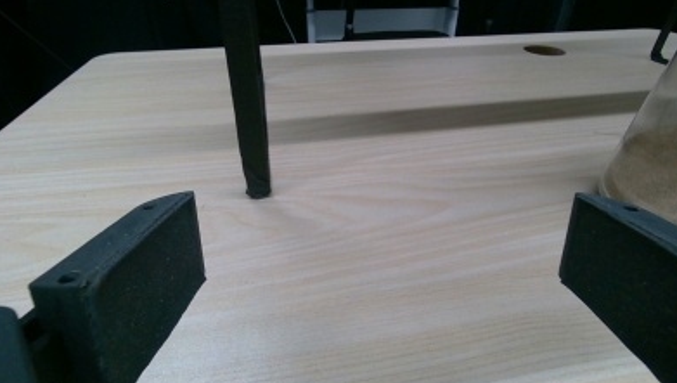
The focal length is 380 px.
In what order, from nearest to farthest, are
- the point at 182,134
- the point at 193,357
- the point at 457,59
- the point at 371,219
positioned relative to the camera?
1. the point at 193,357
2. the point at 371,219
3. the point at 182,134
4. the point at 457,59

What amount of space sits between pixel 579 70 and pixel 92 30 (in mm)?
1565

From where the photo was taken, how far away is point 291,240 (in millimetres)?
180

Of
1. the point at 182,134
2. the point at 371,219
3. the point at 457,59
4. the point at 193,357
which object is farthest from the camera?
the point at 457,59

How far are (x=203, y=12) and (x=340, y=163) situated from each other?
2.205 metres

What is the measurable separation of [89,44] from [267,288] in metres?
1.605

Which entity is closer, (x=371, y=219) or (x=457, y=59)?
(x=371, y=219)

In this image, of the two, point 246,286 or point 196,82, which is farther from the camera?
point 196,82

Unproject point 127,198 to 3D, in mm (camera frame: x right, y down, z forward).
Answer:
(-117, 4, 210)

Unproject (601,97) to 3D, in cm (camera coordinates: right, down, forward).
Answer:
(23.7, -8.4, 33.0)

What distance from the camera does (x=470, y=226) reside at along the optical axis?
0.613ft

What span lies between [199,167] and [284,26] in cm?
217.6

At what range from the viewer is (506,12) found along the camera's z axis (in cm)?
227.2

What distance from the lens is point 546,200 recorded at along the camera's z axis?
204mm

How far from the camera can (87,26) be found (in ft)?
4.426

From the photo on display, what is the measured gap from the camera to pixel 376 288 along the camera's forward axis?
0.507 feet

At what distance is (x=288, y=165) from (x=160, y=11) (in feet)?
5.361

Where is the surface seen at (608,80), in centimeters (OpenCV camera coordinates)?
(27.5, -11.3, 37.2)

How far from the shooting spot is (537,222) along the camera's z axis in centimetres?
18.8

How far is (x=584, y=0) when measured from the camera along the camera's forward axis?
1365 mm

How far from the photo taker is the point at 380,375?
0.125 metres

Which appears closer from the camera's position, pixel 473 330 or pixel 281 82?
pixel 473 330

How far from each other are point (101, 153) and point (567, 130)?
1.083 ft
